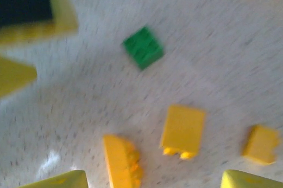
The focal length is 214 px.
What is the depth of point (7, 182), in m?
0.222
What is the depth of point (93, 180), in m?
0.211
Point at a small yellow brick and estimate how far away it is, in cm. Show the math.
Location: (261, 144)
Opposite edges: (256, 162), (268, 126)
Apparent span = √((268 - 256)² + (162 - 126)²) = 38 px
Actual span ≈ 3.3 cm
Distance = focal length × actual span / apparent span = 214 × 3.3 / 38 = 18.6 cm
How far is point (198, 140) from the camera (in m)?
0.176
